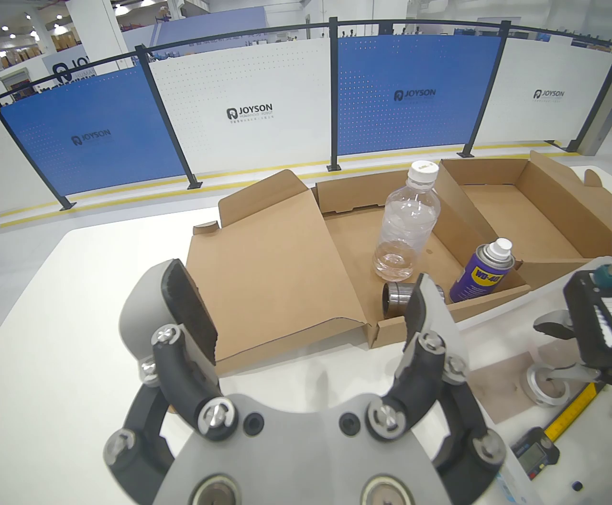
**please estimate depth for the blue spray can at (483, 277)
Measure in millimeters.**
Around 276mm.

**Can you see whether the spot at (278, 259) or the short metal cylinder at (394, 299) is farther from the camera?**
The spot at (278, 259) sits farther back.

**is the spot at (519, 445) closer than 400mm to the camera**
Yes.

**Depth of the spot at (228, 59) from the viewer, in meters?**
Approximately 1.659m.

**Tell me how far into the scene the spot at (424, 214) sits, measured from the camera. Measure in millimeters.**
I'd estimate 274mm.

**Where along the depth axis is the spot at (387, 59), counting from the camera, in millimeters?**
About 1730mm.

